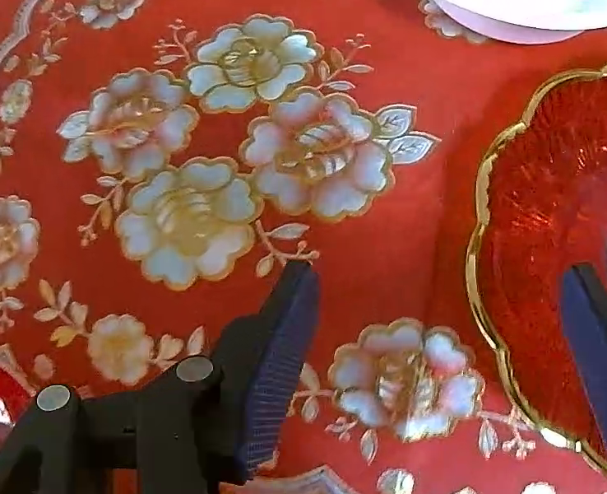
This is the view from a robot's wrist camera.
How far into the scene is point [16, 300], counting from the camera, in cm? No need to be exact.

21 centimeters

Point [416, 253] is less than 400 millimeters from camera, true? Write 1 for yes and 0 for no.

1

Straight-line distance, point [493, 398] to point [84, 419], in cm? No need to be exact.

13 centimeters

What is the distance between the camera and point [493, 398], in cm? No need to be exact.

16 centimeters

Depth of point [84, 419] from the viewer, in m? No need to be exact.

0.08 meters

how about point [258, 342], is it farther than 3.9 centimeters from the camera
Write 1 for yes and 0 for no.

1

